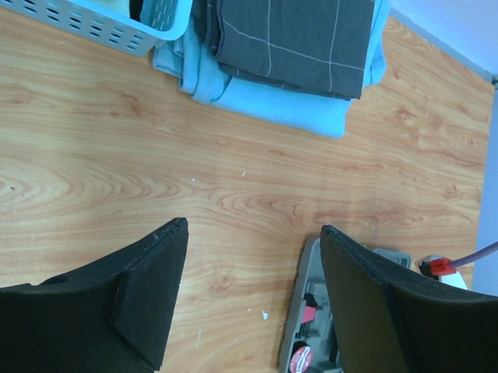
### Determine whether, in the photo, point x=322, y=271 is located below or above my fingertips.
Below.

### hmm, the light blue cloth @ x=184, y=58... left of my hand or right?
Left.

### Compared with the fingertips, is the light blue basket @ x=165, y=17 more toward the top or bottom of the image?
Top.

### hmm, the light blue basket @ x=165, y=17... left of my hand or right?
Left.

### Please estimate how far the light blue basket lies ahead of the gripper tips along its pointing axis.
18.9 cm.

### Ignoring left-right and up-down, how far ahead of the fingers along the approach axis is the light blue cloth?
20.1 cm.

